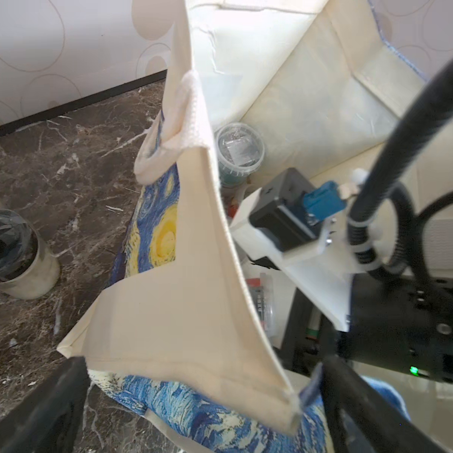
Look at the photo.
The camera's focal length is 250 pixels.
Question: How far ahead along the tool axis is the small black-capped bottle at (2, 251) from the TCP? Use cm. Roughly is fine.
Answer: 13 cm

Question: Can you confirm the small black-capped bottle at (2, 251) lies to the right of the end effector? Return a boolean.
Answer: false

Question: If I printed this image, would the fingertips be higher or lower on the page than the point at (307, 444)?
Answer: higher

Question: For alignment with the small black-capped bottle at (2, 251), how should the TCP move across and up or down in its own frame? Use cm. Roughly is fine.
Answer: left 18 cm, then down 4 cm

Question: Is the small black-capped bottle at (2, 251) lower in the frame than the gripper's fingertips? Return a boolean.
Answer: false

